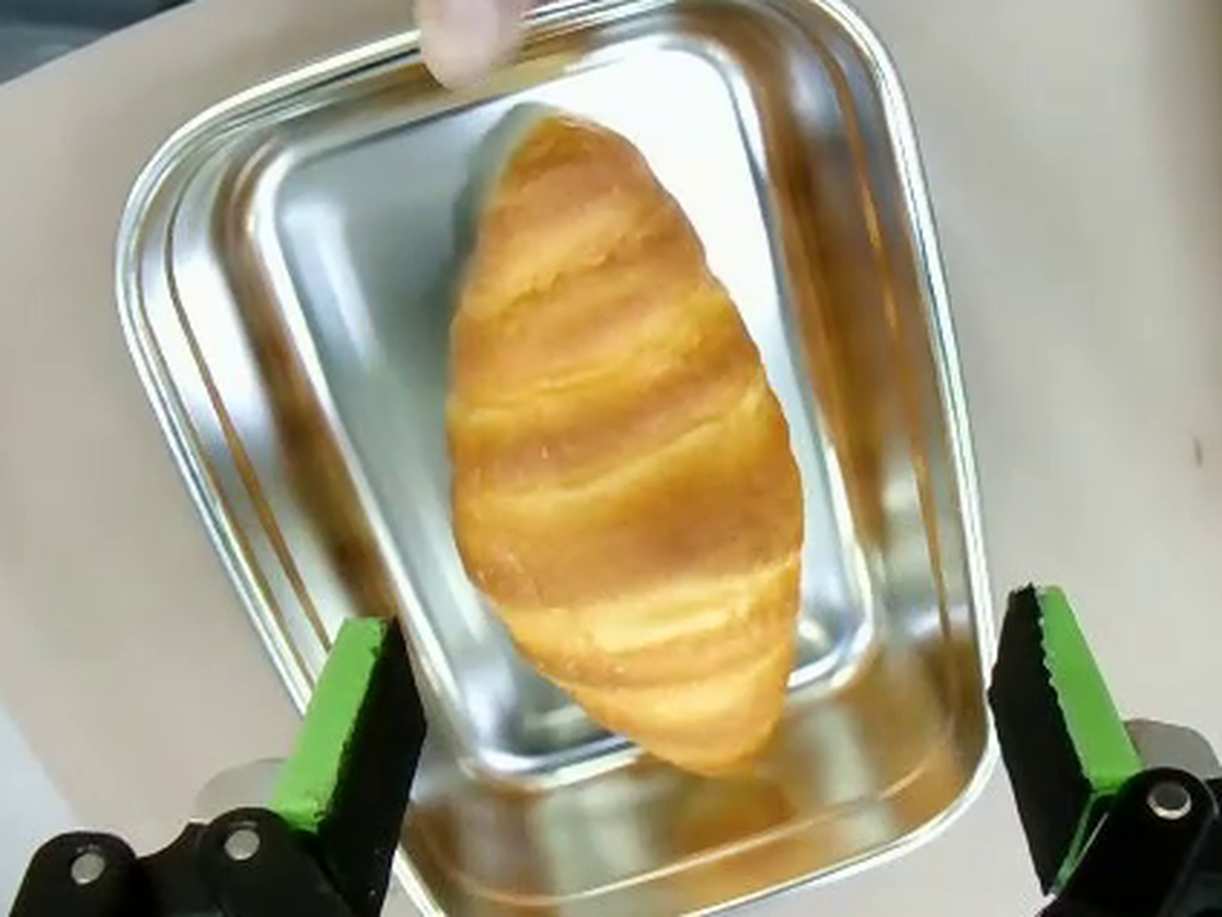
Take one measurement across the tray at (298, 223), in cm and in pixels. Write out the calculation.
Actual span ≈ 12.8 cm
Edge pixels: (230, 568), (956, 361)
Span in the image = √((956 - 230)² + (568 - 361)²) = 755 px
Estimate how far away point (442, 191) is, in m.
0.206
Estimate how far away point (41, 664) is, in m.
0.225
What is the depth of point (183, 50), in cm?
19.1
